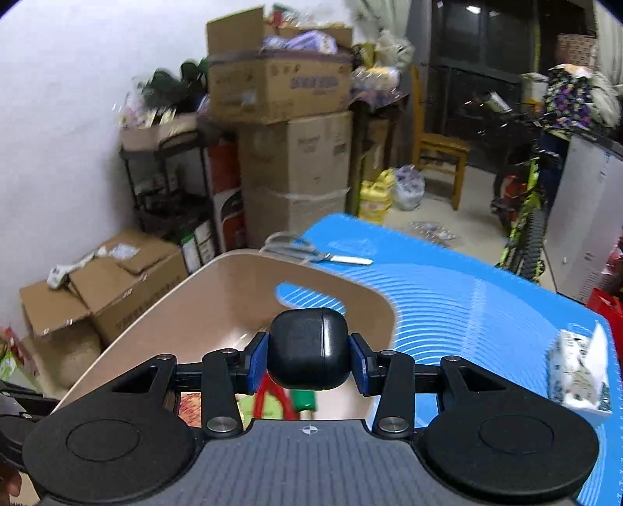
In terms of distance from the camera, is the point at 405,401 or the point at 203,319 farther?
the point at 203,319

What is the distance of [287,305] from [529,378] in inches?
13.42

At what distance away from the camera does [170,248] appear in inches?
36.18

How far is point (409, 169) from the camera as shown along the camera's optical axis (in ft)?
5.392

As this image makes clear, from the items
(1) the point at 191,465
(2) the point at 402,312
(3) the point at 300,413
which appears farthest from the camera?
(2) the point at 402,312

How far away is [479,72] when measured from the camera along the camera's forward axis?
192.0 cm

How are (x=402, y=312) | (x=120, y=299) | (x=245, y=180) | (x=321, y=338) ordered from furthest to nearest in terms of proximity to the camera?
(x=245, y=180)
(x=120, y=299)
(x=402, y=312)
(x=321, y=338)

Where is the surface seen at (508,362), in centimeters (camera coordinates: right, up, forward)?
(27.1, -12.1, 31.6)

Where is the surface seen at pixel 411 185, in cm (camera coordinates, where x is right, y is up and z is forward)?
(61.5, 53.5, 163.2)

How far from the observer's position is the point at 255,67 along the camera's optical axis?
25.06 inches

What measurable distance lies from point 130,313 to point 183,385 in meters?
0.880

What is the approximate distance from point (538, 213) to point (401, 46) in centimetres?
128.1

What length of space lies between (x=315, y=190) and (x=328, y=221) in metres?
0.468

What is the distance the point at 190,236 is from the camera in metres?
1.026

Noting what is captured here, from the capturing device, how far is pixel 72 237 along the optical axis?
851 millimetres

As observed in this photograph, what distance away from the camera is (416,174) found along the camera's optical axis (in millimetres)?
1653

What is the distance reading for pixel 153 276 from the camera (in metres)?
0.841

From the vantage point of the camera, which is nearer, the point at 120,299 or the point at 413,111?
the point at 120,299

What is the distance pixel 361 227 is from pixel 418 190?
124.4 centimetres

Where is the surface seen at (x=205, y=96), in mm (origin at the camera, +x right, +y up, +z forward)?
(-432, 729, 976)

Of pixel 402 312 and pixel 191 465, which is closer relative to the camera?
pixel 191 465

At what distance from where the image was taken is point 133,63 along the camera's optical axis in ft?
2.472

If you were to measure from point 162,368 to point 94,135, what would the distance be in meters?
1.175
